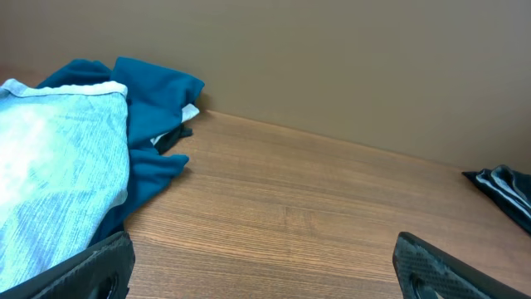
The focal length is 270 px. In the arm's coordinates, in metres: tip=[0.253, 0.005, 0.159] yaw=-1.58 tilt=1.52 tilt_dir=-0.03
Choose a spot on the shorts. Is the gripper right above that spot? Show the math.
Shorts: pixel (50, 183)
Spot straight below the gripper: below the image
Offset right in the image ≈ -0.178 m
Offset up in the image ≈ 0.139 m
Image right, in the arm's axes = (cos(yaw), sin(yaw)) = (cos(-1.58), sin(-1.58)) = (-0.009, -1.000)
Image up, in the arm's axes = (-sin(yaw), cos(yaw)) = (1.000, -0.009)
Move = offset right * image right + offset up * image up = -0.178 * (-0.009, -1.000) + 0.139 * (1.000, -0.009) = (0.141, 0.177) m
Goal = tip + move = (0.253, 0.005) + (0.141, 0.177) = (0.394, 0.182) m
Length of the move = sqrt(0.141^2 + 0.177^2) = 0.226 m
Lined up (within 0.02 m)? 0.226 >= 0.02, so no
